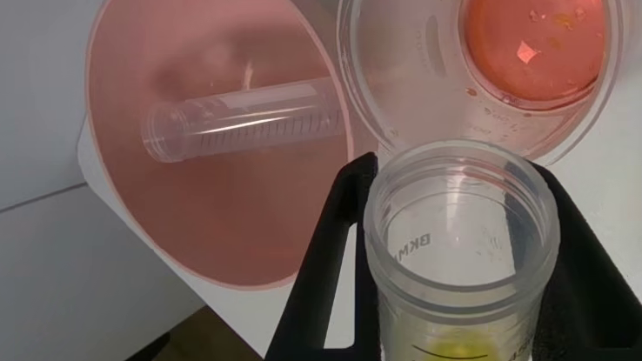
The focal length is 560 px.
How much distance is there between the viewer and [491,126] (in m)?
0.26

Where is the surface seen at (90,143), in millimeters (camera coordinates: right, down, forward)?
(-161, -25, 423)

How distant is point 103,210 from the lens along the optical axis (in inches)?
20.03

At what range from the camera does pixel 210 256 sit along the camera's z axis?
29.3 cm

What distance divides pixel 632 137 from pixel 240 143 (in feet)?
0.60

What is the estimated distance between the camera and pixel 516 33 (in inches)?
9.46

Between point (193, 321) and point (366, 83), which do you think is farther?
point (193, 321)

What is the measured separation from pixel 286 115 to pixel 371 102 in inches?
4.19

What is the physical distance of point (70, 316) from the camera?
0.59 metres

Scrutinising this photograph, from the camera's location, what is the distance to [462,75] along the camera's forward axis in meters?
0.26

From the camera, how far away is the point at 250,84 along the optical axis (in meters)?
0.32

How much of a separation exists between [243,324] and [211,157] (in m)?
0.14

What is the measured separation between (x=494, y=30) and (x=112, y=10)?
0.17 m

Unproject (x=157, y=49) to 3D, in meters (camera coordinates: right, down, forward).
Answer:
(-0.080, -0.065, 0.294)

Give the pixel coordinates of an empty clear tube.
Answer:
(244, 116)

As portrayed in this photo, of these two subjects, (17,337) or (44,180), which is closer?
(44,180)

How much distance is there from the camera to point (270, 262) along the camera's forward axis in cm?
28.1

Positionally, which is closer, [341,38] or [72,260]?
[341,38]
